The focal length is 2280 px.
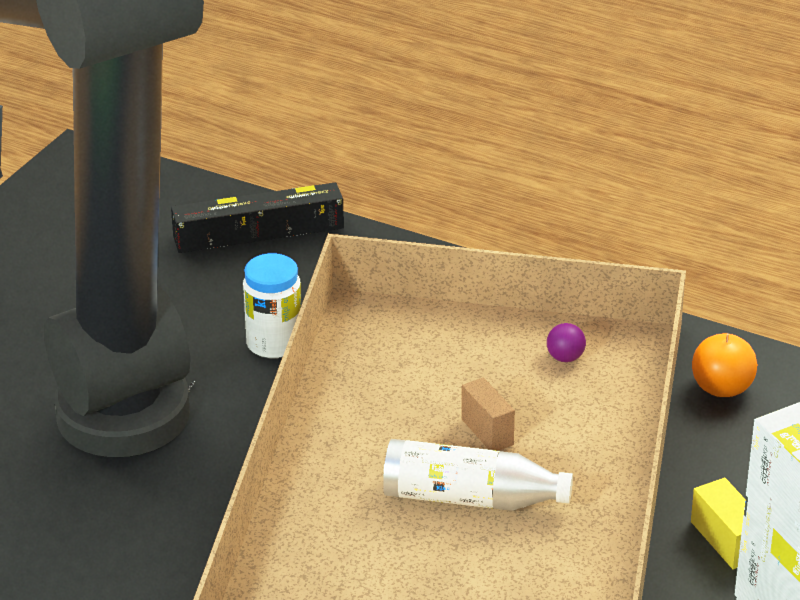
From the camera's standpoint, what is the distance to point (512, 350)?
250.1cm

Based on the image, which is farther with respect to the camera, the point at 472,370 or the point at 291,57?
the point at 291,57

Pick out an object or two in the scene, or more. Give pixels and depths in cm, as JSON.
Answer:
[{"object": "bottle", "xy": [469, 476], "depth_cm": 226.1}, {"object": "jar", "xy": [270, 303], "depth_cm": 244.4}]

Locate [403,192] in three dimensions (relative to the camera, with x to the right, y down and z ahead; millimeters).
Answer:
(6, -198, 4214)

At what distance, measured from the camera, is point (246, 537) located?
226.2cm

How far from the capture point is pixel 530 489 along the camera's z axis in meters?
2.260

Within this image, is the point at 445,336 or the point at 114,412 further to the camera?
the point at 445,336

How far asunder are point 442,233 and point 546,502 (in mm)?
1837

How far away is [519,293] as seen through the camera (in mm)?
2551

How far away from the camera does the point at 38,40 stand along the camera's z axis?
4.666 m

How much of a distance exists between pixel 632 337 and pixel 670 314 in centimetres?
5.1

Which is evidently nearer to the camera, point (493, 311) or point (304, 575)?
point (304, 575)

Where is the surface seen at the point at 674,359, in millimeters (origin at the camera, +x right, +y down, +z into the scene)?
(291, 63, 2423)

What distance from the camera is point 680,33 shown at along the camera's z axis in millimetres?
4675

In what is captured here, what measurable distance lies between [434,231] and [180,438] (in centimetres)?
176.9

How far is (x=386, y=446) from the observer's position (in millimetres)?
2372

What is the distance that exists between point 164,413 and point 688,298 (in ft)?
5.742

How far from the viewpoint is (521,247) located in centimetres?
407.2
